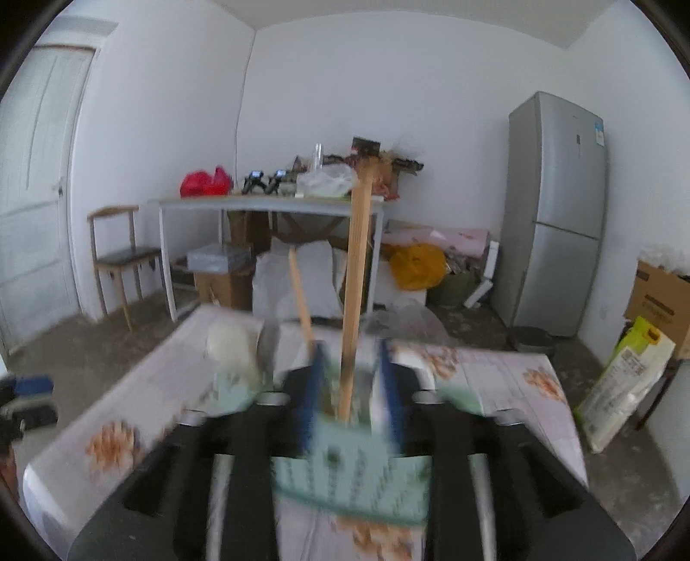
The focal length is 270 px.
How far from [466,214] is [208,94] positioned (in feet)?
8.08

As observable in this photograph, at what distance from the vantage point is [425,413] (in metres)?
0.07

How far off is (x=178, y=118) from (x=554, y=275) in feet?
9.69

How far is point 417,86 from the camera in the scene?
1653 millimetres

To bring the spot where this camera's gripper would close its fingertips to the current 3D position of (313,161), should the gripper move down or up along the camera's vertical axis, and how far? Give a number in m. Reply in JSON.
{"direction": "up", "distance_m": 0.692}

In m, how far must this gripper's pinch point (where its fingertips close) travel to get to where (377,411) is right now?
0.04

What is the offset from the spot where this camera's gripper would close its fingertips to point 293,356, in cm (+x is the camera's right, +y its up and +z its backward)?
(-9.8, -8.2, -28.6)

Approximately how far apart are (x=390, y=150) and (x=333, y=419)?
6.137 ft

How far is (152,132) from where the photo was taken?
1.30 meters

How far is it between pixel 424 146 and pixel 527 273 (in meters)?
1.12

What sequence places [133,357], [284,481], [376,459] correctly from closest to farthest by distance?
1. [376,459]
2. [284,481]
3. [133,357]

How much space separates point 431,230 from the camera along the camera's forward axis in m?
1.76

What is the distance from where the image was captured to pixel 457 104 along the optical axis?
162.0 cm

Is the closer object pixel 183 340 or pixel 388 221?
pixel 183 340

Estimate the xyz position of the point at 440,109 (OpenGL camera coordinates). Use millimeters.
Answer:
(688, 1367, -1671)

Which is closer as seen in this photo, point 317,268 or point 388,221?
point 317,268

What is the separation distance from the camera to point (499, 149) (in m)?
1.65

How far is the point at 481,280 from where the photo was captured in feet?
5.87

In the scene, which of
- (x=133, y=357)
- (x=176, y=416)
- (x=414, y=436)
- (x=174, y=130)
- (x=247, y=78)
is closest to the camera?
(x=414, y=436)

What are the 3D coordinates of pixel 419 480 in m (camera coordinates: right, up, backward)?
(0.044, -0.130, -0.136)

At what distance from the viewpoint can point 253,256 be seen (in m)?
1.56

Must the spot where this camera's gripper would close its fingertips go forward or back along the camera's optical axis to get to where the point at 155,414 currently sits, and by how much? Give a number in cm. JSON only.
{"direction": "forward", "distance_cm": 11.3}

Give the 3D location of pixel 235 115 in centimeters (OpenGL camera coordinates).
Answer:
(-116.1, 165.9, -204.9)

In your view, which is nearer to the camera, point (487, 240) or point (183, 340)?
point (183, 340)

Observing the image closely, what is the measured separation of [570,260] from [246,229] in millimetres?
2207

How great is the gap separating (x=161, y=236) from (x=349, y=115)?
166.5 cm

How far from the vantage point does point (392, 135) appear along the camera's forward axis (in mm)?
1830
